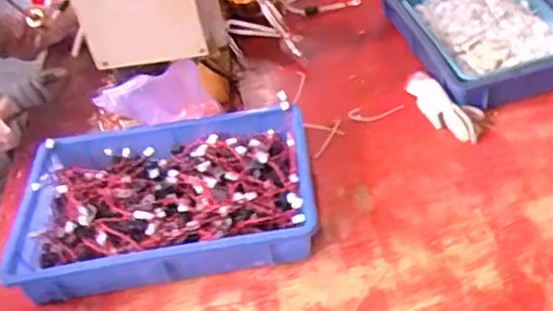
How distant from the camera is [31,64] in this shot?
1.566m

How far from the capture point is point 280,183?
3.199 ft

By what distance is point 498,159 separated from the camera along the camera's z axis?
1003 mm

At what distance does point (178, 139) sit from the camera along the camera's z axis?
1082 millimetres

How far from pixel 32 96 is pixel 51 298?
0.423 m

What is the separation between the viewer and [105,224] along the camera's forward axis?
3.187 feet

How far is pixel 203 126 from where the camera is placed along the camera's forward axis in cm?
107.6

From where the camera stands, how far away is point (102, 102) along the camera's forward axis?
1055 millimetres

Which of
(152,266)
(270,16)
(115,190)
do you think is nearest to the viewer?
(152,266)

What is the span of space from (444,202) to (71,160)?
620 mm

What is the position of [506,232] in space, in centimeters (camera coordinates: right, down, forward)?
(33.5, 11.2, 89.7)

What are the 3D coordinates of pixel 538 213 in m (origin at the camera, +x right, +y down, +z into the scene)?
(0.391, 0.087, 0.915)

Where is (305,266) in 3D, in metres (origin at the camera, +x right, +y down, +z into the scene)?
(0.043, 0.160, 0.916)

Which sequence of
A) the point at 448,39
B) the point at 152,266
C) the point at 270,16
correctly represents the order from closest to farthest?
the point at 152,266 → the point at 448,39 → the point at 270,16

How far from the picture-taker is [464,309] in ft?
2.706

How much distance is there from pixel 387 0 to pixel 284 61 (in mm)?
252

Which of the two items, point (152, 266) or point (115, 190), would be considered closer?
point (152, 266)

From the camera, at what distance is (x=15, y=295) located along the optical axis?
3.119 ft

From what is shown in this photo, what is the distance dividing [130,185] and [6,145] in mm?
318

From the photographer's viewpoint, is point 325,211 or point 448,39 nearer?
point 325,211

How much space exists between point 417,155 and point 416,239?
17.8 centimetres

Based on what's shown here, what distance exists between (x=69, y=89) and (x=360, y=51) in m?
0.592

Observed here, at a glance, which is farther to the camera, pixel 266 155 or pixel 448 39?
pixel 448 39
